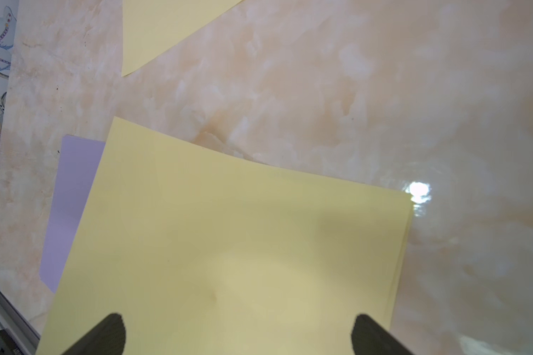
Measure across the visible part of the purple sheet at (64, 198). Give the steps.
True size ≈ 20.6 cm
Edge pixels: (39, 274), (85, 138)
Size in pixels = √((85 - 39)² + (274 - 138)²) = 144 px
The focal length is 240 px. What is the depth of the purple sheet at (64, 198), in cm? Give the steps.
Depth = focal length × true size / size in pixels = 240 × 20.6 / 144 = 34.3 cm
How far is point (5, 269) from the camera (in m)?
0.432
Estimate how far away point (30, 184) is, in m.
0.403
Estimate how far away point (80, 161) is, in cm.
31.9
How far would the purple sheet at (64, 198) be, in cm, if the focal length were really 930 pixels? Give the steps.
Depth = focal length × true size / size in pixels = 930 × 20.6 / 144 = 133.0 cm
